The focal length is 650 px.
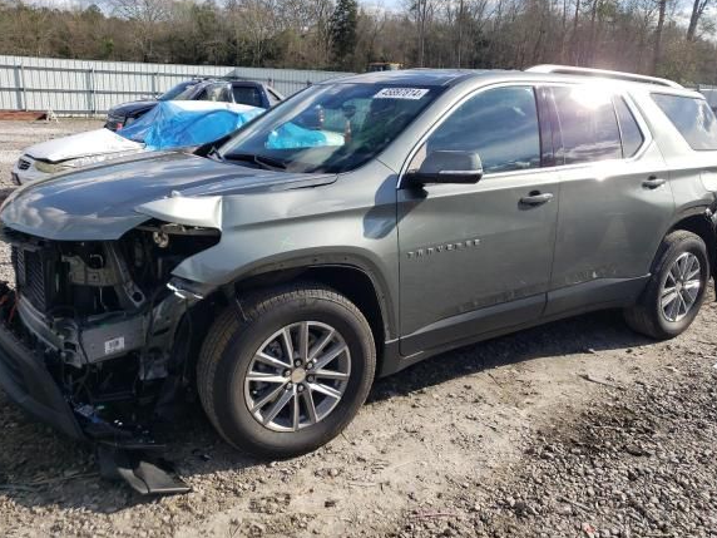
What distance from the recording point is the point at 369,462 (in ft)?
10.9

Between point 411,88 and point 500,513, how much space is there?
2.38m

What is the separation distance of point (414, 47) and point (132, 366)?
5012 centimetres

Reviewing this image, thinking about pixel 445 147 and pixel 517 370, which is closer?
pixel 445 147

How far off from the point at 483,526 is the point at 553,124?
2464 millimetres

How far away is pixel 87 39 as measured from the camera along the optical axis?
41.9m

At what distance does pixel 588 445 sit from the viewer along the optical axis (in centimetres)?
355

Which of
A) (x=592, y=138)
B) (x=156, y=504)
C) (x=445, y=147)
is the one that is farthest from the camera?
(x=592, y=138)

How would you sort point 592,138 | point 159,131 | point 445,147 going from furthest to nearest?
point 159,131 → point 592,138 → point 445,147

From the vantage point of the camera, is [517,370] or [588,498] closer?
[588,498]

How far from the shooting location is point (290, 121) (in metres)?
4.24

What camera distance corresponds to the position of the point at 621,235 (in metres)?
4.43

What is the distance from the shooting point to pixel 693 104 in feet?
16.9

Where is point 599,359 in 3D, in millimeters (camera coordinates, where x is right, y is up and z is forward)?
(1747, -653, 4728)

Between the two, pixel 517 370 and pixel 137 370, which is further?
pixel 517 370

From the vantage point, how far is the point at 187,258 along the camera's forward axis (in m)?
2.85

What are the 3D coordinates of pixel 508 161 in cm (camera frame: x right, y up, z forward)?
(89, 64, 385)

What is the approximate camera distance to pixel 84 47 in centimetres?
4172

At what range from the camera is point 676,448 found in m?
3.56

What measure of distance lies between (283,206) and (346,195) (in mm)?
344

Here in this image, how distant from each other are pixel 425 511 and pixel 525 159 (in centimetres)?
213

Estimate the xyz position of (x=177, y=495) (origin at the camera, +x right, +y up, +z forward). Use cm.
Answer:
(-82, -103, 297)
